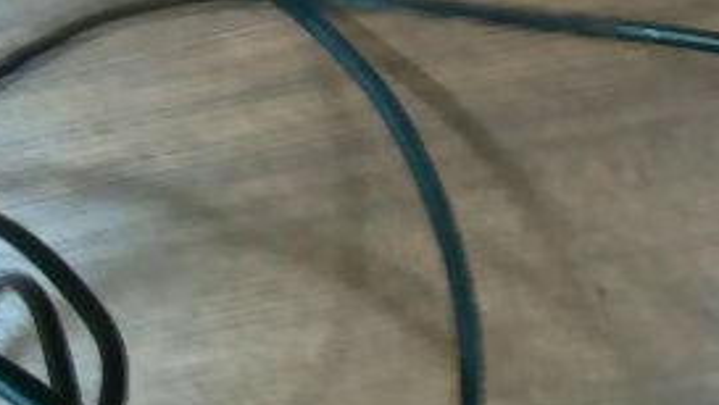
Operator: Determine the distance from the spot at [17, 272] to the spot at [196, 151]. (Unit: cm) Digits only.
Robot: 4.3
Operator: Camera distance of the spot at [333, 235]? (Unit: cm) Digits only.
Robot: 16.2
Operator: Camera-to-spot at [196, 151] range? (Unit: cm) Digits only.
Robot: 16.6
